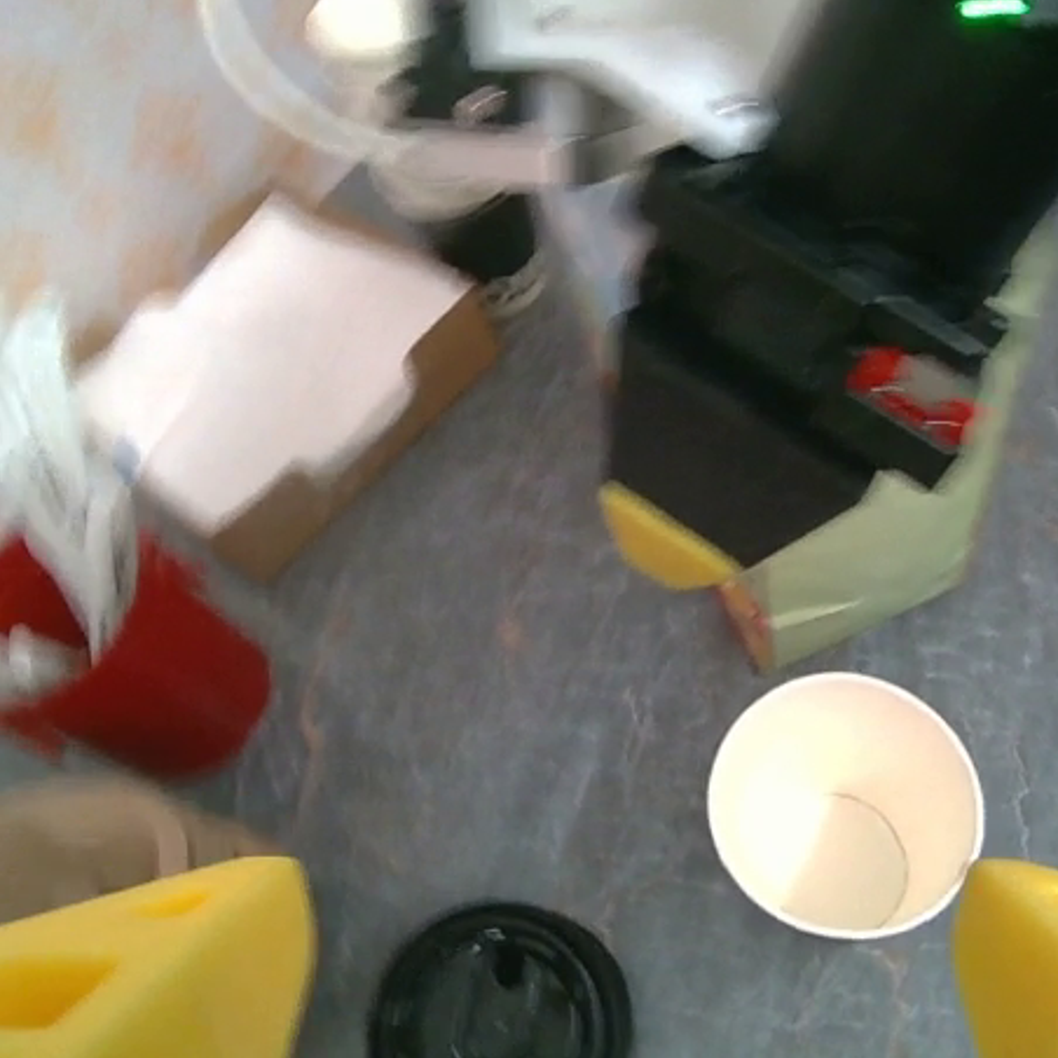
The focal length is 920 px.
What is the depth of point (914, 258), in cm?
15.4
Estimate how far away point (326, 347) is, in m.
0.550
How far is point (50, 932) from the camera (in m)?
0.073
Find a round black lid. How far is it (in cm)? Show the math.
Location: (499, 1019)
Edges: (373, 1011), (630, 1011)
Apparent size = 630 - 373 = 257 px
Real size ≈ 9.4 cm
Distance from the camera = focal length × real size / apparent size = 920 × 9.4 / 257 = 33.6 cm
